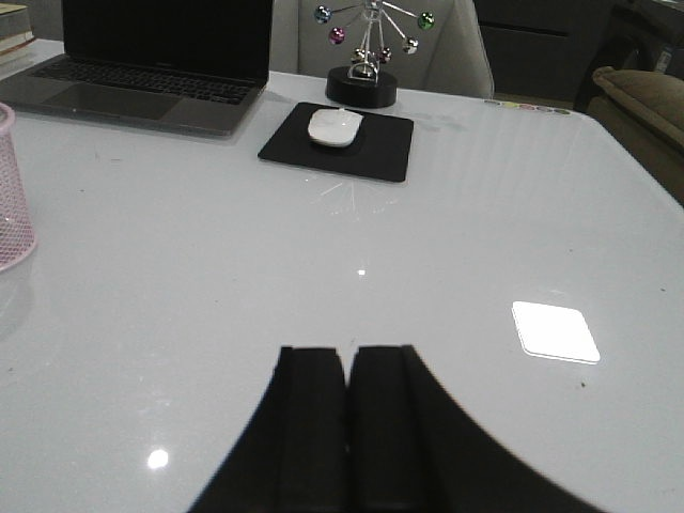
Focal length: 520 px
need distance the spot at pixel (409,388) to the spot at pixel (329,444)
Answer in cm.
~2 cm.
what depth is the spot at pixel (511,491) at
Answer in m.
~0.07 m.
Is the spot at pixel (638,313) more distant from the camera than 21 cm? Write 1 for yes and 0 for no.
1
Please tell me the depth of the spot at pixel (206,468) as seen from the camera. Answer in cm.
~26 cm.
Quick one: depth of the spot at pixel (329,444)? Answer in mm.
~83 mm.
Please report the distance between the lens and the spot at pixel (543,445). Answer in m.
~0.30 m.
